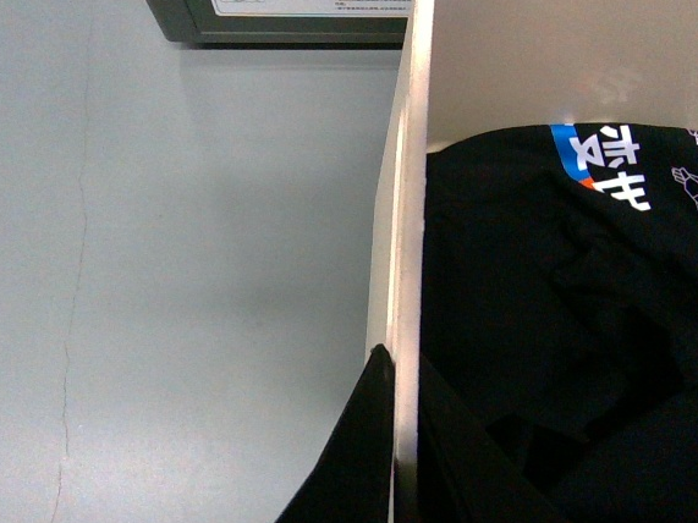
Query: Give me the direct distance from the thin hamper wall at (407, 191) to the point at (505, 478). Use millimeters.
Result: Straight line: 45 millimeters.
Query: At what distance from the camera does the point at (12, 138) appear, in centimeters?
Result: 34.7 centimeters, roughly.
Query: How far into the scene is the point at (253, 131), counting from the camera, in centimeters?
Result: 35.4 centimeters, roughly.
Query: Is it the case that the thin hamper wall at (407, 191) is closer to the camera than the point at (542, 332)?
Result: Yes.
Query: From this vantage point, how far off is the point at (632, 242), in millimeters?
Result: Roughly 249 millimeters from the viewpoint.
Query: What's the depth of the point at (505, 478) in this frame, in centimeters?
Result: I'd say 6.5 centimeters.
